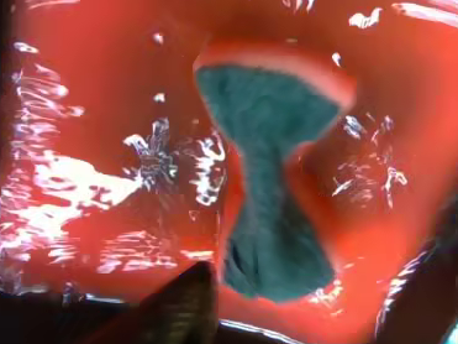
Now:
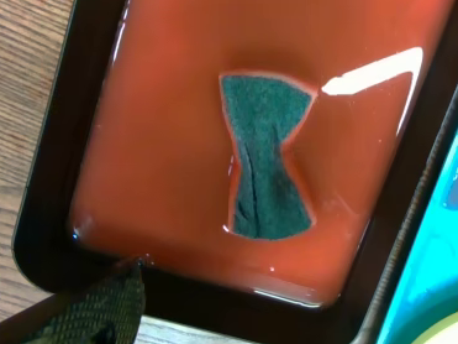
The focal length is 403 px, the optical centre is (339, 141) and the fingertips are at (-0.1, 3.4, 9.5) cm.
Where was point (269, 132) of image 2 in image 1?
[271, 159]
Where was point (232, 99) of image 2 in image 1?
[217, 105]
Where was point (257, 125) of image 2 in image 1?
[253, 150]
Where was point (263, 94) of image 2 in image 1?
[264, 100]
